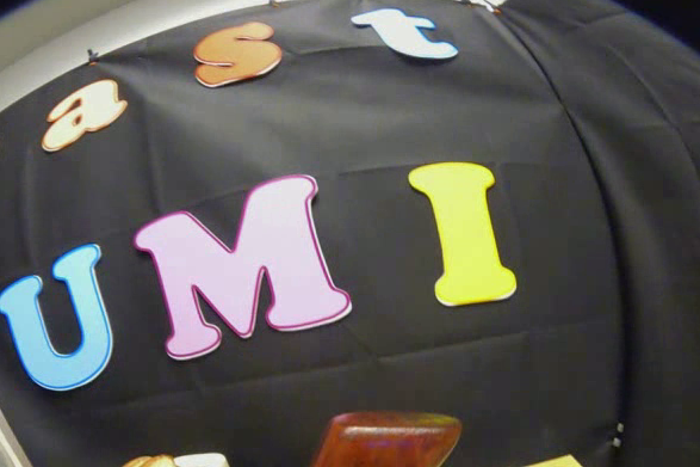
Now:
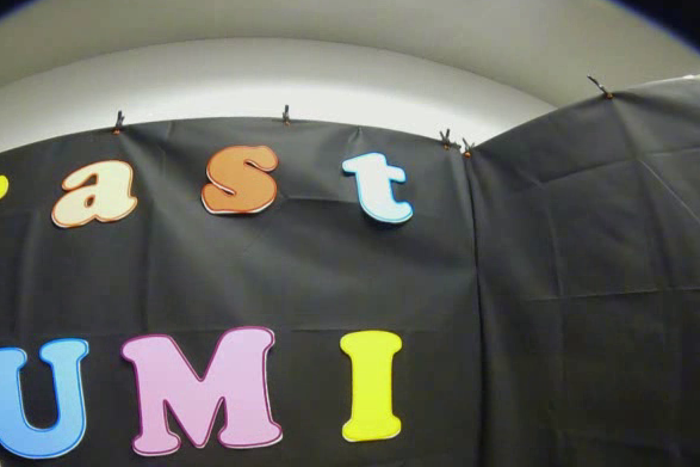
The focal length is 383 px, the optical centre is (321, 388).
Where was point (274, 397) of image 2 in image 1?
[331, 255]
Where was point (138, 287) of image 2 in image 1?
[144, 174]
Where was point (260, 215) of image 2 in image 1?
[269, 75]
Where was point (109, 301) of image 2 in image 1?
[114, 199]
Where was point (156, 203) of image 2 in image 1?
[147, 97]
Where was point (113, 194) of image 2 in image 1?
[100, 105]
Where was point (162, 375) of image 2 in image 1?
[185, 257]
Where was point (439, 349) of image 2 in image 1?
[546, 184]
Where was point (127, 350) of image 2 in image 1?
[140, 240]
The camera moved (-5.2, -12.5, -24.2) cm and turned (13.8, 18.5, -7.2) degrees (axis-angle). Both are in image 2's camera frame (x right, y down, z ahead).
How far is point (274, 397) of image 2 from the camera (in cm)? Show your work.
Same point in image 1: (331, 255)
Lens distortion: too large to triangulate
Depth by eye ≈ 86.6 cm
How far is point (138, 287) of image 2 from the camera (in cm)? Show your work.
Same point in image 1: (144, 174)
Lens distortion: too large to triangulate
Depth by eye ≈ 78.9 cm
